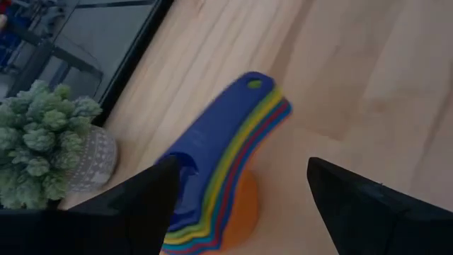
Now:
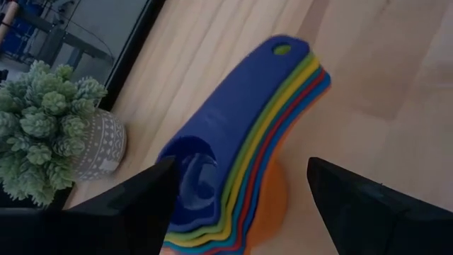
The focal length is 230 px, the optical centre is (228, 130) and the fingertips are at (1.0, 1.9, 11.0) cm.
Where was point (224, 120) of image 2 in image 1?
[206, 139]
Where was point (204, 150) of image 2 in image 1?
[190, 164]
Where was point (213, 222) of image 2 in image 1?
[195, 221]
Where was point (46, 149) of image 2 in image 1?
[45, 162]
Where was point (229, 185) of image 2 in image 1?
[209, 191]
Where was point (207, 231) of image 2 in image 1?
[191, 229]
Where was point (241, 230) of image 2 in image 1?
[218, 228]
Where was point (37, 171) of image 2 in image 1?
[34, 182]
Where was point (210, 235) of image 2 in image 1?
[193, 233]
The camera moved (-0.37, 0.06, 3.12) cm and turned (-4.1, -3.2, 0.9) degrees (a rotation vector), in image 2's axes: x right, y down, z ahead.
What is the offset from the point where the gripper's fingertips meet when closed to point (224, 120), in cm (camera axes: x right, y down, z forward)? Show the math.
In image 1: (206, 139)
Lens distortion: small
Without the rotation = (206, 139) rotated by (4.1, 3.2, -0.9) degrees = (219, 123)
Shift in x = 219 - 224 = -5 px, too small to triangulate
Depth ≈ 12.4 cm
Right of the camera = (x - centre x) × depth / focal length = (224 - 228) × 12.4 / 230 = -0.2 cm
Down from the camera = (y - centre y) × depth / focal length = (120 - 130) × 12.4 / 230 = -0.5 cm
From the fingertips = (right, down, depth) - fingertips = (-0.2, -0.5, 12.4) - (1.0, 1.9, 11.0) = (-1.2, -2.4, 1.4) cm
Between the fingers? no
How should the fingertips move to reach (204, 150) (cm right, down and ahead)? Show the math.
In image 1: (190, 164)
Lens distortion: small
Without the rotation = (190, 164) rotated by (4.1, 3.2, -0.9) degrees = (204, 148)
Shift in y = 148 - 150 = -2 px, too small to triangulate
Depth ≈ 13.2 cm
Right of the camera = (x - centre x) × depth / focal length = (204 - 228) × 13.2 / 230 = -1.4 cm
Down from the camera = (y - centre y) × depth / focal length = (150 - 130) × 13.2 / 230 = 1.1 cm
From the fingertips = (right, down, depth) - fingertips = (-1.4, 1.1, 13.2) - (1.0, 1.9, 11.0) = (-2.4, -0.8, 2.2) cm
Between the fingers? no
